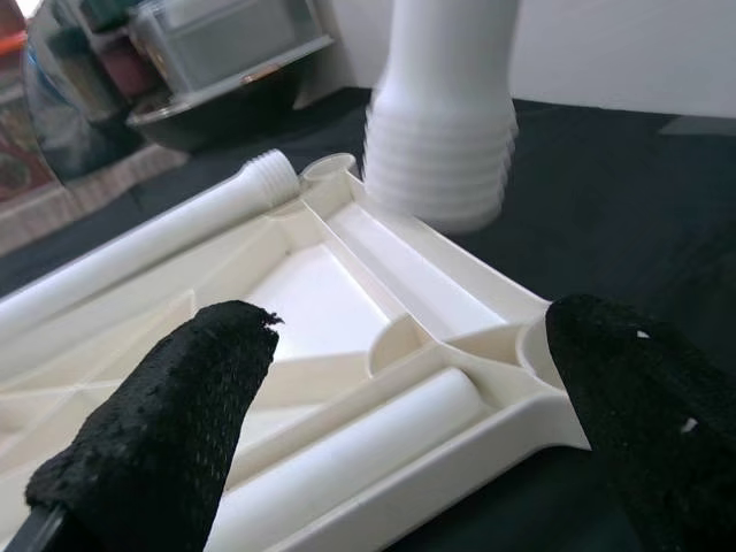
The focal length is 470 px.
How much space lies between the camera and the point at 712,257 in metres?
0.241

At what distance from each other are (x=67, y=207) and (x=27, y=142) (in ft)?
0.444

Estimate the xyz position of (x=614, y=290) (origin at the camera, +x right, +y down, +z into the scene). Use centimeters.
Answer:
(12.6, 0.9, 24.4)

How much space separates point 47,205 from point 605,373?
3.574 feet

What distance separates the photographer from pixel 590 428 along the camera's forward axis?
0.279ft

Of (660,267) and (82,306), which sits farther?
(82,306)

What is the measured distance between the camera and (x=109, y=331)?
348mm

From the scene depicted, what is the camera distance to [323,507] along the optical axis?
6.20 inches

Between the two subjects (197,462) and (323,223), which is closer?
(197,462)

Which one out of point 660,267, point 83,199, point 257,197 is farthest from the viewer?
point 83,199

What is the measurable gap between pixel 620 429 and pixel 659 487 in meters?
0.010

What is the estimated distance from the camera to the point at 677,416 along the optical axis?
0.063 metres

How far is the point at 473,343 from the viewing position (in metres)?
0.197

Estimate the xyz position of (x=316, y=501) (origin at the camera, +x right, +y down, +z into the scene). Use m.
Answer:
(-0.019, 0.078, 0.159)

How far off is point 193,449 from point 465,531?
135 millimetres

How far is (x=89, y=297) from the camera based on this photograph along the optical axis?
0.357 metres

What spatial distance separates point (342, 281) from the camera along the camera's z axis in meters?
0.318

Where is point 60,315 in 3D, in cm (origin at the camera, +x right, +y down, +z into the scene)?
(-23.6, 3.2, 34.8)

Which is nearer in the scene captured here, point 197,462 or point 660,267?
point 197,462

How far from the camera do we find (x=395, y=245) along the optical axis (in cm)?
33.0

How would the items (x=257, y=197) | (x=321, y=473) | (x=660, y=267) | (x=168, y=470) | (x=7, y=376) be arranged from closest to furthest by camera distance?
(x=168, y=470) → (x=321, y=473) → (x=660, y=267) → (x=7, y=376) → (x=257, y=197)

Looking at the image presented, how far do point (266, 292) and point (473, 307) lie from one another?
0.161m

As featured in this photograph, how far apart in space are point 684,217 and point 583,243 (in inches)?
2.31
